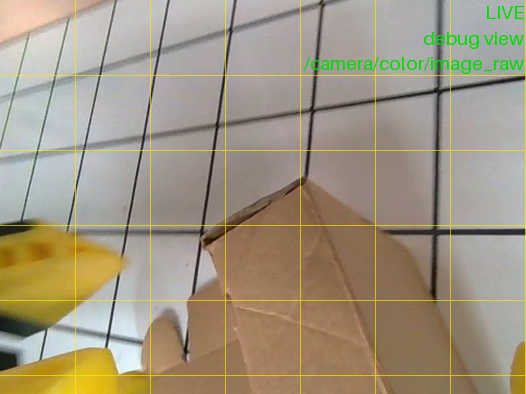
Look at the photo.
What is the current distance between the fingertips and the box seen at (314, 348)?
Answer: approximately 4.6cm
